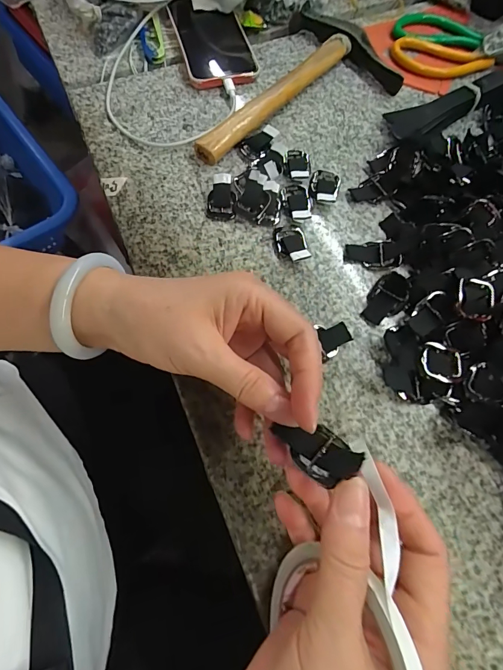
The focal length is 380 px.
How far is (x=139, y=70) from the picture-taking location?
364mm

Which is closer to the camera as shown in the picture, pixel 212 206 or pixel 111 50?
pixel 212 206

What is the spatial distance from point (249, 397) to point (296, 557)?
0.090m

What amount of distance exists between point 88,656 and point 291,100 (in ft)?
1.550

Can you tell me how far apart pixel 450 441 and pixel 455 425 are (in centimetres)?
1.1

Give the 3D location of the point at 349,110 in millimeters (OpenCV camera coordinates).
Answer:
(99, -232, 370)

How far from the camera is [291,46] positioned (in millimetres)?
395

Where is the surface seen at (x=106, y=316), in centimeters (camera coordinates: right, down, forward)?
(-8.3, -1.2, 21.2)

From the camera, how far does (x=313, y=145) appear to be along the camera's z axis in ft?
1.150

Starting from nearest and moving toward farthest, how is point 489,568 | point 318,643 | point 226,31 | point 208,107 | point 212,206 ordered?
point 318,643
point 489,568
point 212,206
point 208,107
point 226,31

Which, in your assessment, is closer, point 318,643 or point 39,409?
point 318,643

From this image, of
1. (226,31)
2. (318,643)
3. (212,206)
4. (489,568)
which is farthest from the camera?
(226,31)

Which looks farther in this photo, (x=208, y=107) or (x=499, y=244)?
(x=208, y=107)

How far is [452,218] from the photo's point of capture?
29.6 centimetres

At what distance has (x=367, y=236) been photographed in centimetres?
32.4

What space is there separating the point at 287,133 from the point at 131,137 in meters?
0.152

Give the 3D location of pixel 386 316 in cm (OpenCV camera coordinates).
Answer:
(10.0, -1.8, 30.1)

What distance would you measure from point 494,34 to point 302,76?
0.217 meters

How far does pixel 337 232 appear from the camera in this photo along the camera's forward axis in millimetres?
323

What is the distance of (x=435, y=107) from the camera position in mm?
356

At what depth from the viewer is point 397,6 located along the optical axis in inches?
17.28

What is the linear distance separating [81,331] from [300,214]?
7.69 inches

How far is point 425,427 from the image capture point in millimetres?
282
